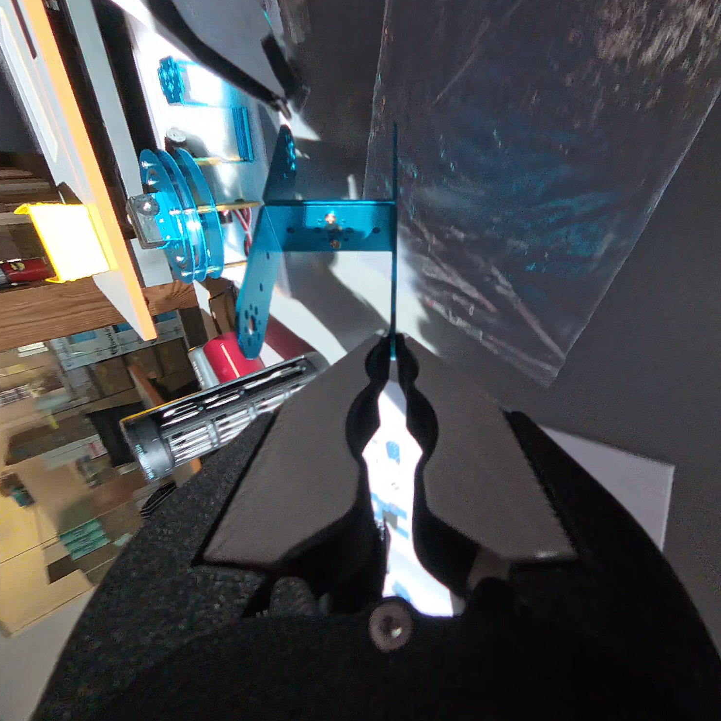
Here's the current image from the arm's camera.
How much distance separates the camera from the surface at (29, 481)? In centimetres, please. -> 398.0 cm.
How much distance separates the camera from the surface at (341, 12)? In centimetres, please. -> 24.3 cm.
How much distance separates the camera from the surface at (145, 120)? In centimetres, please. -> 117.0 cm.
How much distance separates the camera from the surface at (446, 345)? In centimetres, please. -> 26.5 cm.
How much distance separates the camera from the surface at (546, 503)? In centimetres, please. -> 6.9 cm.
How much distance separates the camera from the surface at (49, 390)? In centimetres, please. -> 379.6 cm.
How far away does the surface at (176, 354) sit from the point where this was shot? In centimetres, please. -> 430.6 cm.
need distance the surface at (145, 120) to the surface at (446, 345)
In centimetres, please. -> 128.8 cm.
